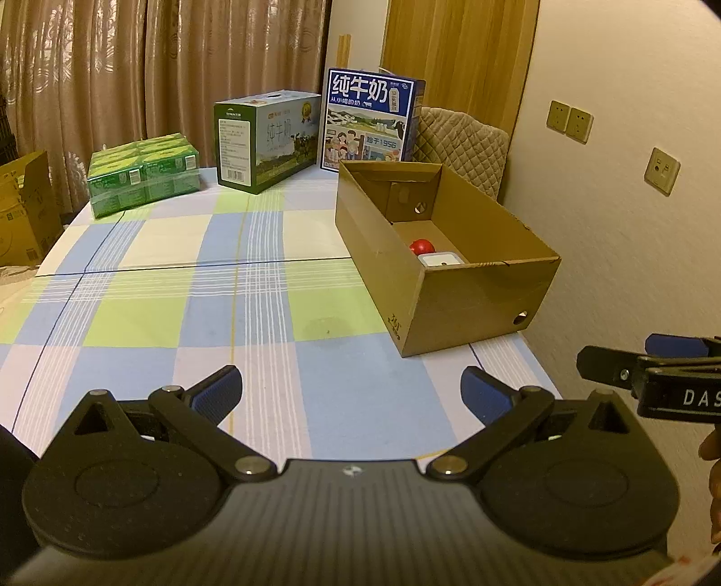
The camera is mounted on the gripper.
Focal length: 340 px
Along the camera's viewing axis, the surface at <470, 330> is 410 mm out.
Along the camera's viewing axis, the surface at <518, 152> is 961 mm out.
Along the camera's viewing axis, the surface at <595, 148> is 676 mm out.
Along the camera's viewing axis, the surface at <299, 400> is 338 mm out.
